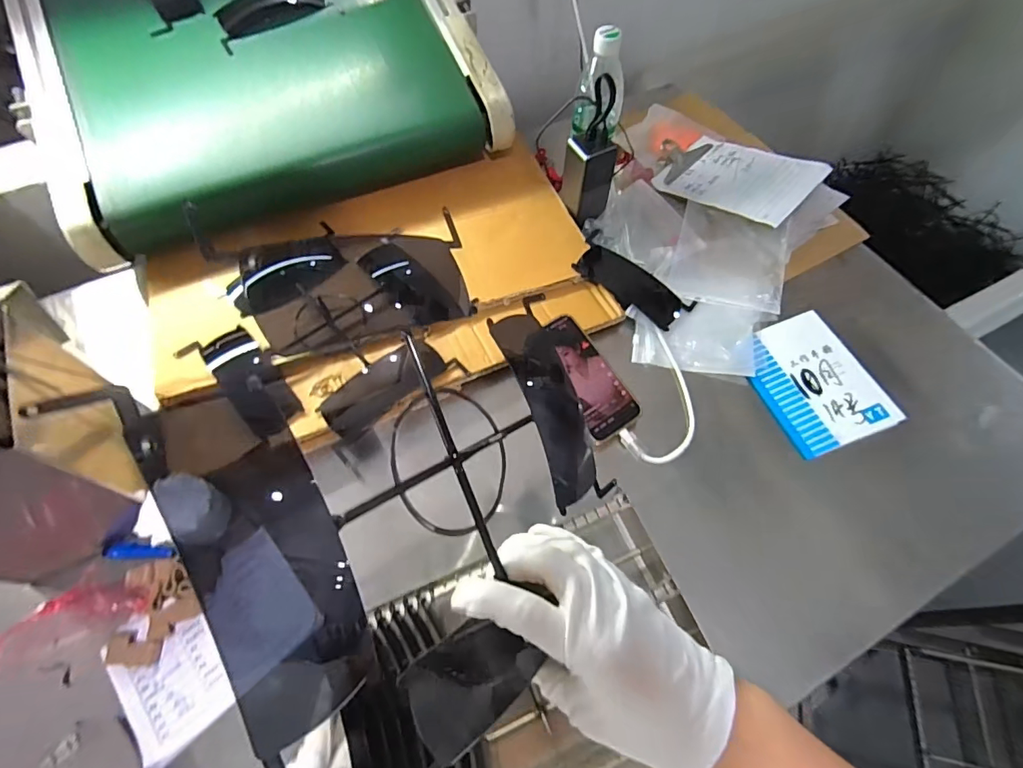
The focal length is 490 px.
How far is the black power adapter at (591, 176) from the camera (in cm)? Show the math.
Edge pixels: (594, 142), (580, 227)
Real size ≈ 12.2 cm
Size in the image = √((594 - 580)² + (227 - 142)²) = 86 px
Depth = focal length × real size / size in the image = 490 × 12.2 / 86 = 69.5 cm
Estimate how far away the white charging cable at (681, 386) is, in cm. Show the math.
Edge pixels: (666, 339), (626, 450)
Real size ≈ 14.4 cm
Size in the image = √((666 - 626)² + (450 - 339)²) = 118 px
Depth = focal length × real size / size in the image = 490 × 14.4 / 118 = 59.8 cm
